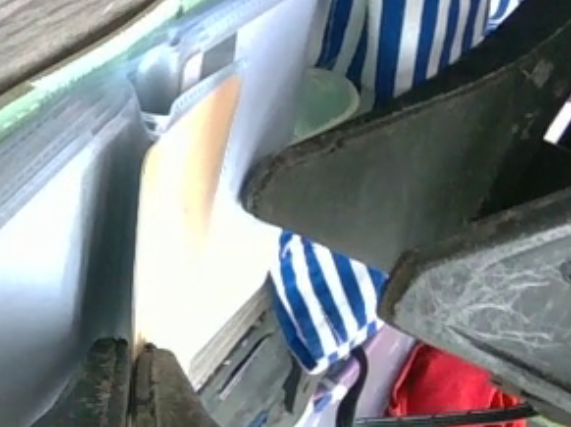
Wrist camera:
<question>Please report the distance between the lens and the spot at (x=195, y=16).</question>
<answer>16.0 centimetres</answer>
<question>Please report the distance between the lens and the spot at (x=566, y=149).</question>
<answer>23.1 centimetres</answer>
<question>Please report the distance between the lens and the spot at (x=297, y=328).</question>
<answer>31.0 centimetres</answer>
<question>Please report the distance between the lens and the spot at (x=220, y=134).</question>
<answer>17.3 centimetres</answer>
